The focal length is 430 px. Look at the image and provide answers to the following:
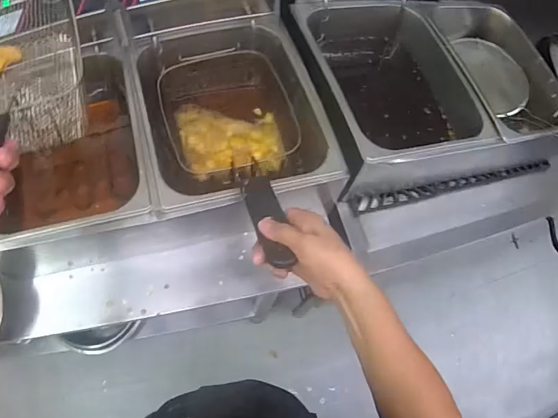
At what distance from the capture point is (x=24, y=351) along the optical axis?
126.7 cm

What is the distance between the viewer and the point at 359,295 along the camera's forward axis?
422 mm

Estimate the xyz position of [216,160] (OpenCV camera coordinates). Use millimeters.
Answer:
(-97, -77, 678)

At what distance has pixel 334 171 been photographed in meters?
0.604

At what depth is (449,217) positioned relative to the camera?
2.591 ft

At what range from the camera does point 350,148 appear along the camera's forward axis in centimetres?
62.1

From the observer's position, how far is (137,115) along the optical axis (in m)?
0.600

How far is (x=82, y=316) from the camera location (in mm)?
635

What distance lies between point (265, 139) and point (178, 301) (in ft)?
0.986

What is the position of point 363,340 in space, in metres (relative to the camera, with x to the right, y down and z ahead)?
(0.091, 0.130, 0.421)

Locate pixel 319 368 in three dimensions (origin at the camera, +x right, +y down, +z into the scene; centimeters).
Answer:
(15.6, 52.7, 138.5)

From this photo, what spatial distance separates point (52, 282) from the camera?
640 millimetres

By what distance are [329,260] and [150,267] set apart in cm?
35.1

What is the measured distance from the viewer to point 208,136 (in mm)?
693
